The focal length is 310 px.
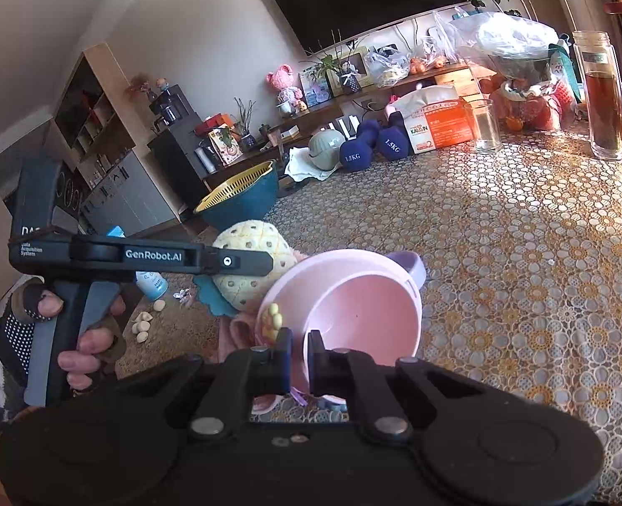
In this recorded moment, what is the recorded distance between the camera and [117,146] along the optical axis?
289.5 centimetres

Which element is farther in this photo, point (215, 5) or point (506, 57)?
point (215, 5)

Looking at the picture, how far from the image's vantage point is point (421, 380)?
7.3cm

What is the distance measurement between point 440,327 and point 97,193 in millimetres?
4500

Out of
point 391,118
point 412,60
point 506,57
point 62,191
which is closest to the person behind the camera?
point 62,191

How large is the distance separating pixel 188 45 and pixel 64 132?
259.9cm

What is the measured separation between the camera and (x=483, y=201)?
0.334 m

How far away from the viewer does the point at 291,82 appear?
1980mm

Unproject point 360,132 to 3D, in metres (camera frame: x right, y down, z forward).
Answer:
(0.111, -0.267, 0.648)

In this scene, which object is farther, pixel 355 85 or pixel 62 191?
pixel 355 85

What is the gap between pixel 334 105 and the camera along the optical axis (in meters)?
1.787

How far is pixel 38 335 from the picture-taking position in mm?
151

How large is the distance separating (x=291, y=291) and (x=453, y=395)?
0.106m

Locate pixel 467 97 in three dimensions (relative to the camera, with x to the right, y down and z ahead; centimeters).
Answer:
(29.6, -29.4, 48.1)

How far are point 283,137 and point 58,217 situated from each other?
79.32 inches

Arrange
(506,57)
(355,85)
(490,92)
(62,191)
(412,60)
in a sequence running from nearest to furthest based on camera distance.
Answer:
1. (62,191)
2. (506,57)
3. (490,92)
4. (412,60)
5. (355,85)

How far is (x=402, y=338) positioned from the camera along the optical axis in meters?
0.164

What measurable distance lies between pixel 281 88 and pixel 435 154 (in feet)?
6.081

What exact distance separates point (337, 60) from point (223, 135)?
1.123 meters

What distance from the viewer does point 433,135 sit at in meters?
0.494

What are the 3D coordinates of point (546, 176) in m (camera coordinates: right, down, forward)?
(0.305, -0.101, 0.309)

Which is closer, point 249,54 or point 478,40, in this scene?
point 478,40

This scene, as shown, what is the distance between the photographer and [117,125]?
2.653 metres
